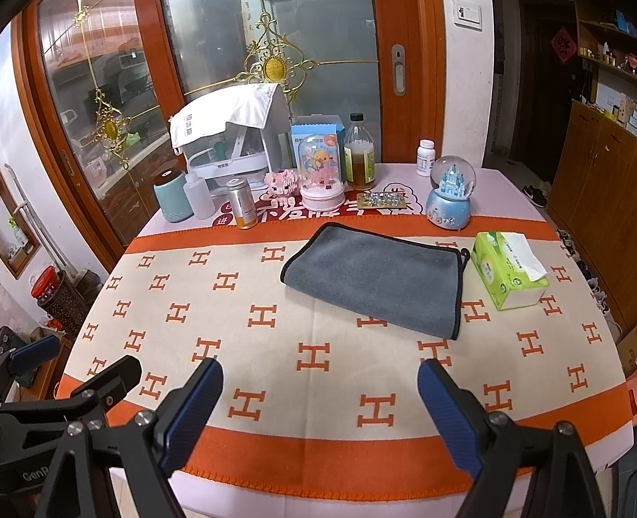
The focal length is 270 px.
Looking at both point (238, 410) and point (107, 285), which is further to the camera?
point (107, 285)

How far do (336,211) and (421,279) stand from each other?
0.274 meters

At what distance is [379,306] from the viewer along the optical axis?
40.0cm

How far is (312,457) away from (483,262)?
412 millimetres

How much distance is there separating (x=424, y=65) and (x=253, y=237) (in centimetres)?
67.7

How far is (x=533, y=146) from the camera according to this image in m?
2.236

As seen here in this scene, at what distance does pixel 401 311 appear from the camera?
387 millimetres

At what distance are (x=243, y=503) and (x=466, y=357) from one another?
363 millimetres

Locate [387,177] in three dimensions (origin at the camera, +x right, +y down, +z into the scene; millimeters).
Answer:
(193, -233, 732)

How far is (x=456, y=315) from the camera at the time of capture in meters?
0.354

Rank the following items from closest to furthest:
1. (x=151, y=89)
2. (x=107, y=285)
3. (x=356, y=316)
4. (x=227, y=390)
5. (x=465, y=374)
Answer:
(x=465, y=374) < (x=227, y=390) < (x=356, y=316) < (x=107, y=285) < (x=151, y=89)

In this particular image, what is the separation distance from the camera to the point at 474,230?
53.3 centimetres

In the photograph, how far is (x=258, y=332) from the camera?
40.9 centimetres

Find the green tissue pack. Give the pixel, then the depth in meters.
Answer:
[507,268], 0.363 meters

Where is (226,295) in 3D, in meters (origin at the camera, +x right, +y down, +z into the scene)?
(-0.169, 0.065, 0.476)

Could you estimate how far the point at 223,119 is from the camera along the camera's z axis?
57.6 cm

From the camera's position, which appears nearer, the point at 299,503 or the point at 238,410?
the point at 299,503

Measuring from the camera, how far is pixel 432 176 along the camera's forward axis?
513 mm
